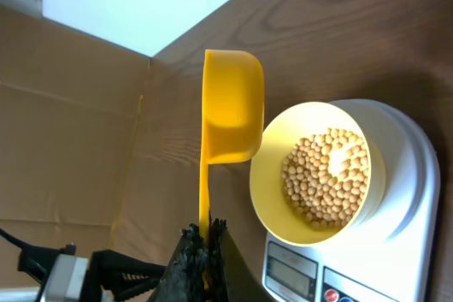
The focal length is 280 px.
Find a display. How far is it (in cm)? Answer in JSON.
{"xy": [283, 273], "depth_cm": 30.1}
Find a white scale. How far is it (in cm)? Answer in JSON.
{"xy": [368, 274], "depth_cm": 22.5}
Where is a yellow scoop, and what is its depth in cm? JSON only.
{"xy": [232, 130], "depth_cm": 11.2}
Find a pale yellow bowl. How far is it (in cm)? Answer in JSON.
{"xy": [306, 120], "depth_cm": 25.3}
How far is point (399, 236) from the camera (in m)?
0.210
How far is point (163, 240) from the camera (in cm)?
60.9
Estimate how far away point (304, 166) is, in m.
0.265
